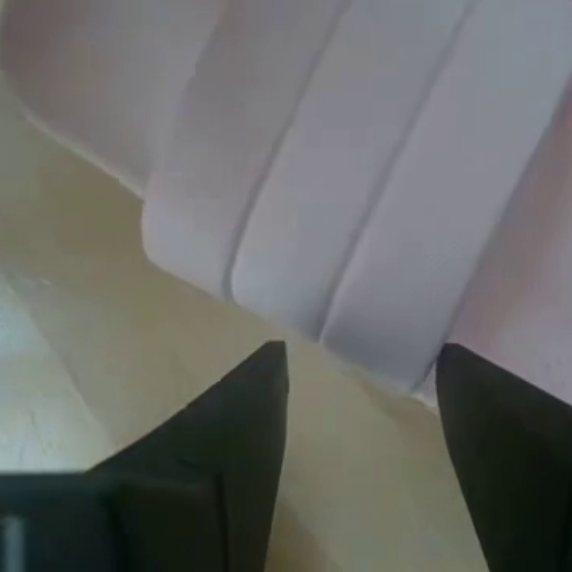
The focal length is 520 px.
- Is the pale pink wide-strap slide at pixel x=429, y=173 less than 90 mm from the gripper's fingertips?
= yes
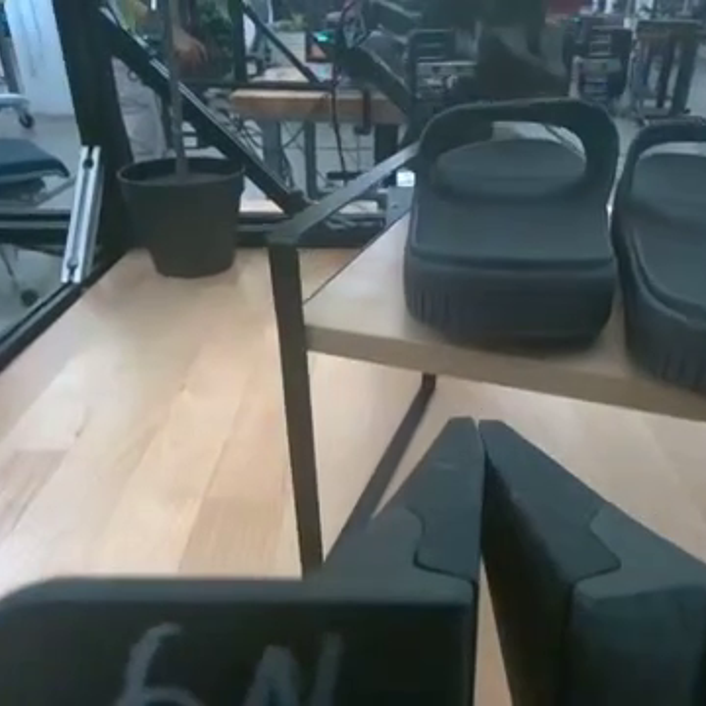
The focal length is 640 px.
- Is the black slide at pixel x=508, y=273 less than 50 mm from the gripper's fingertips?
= no
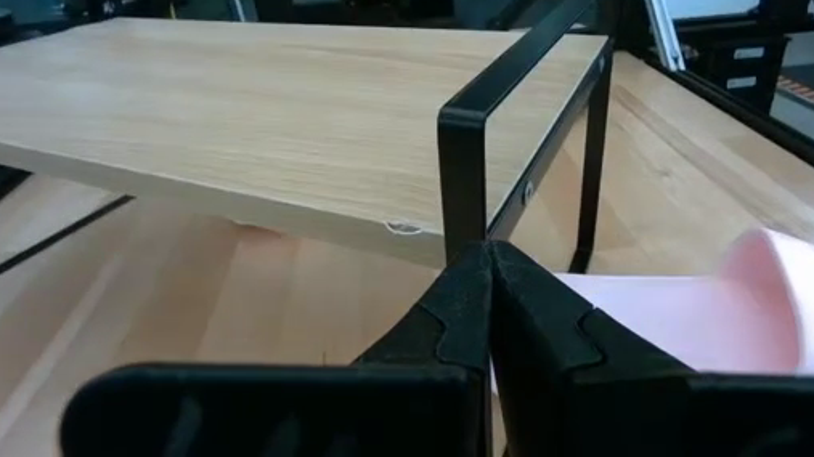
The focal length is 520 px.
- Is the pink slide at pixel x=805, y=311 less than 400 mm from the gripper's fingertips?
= yes
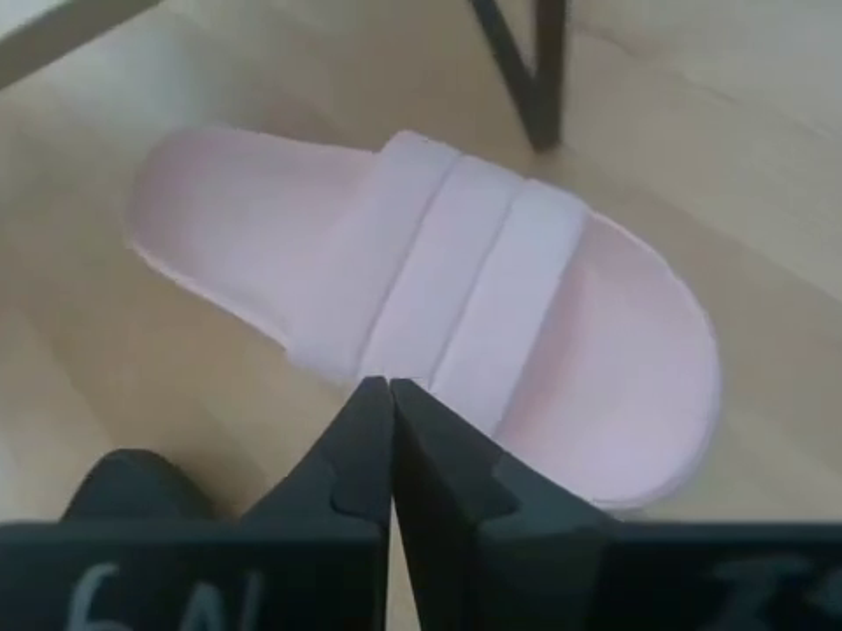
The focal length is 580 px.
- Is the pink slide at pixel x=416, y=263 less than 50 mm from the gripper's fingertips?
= no
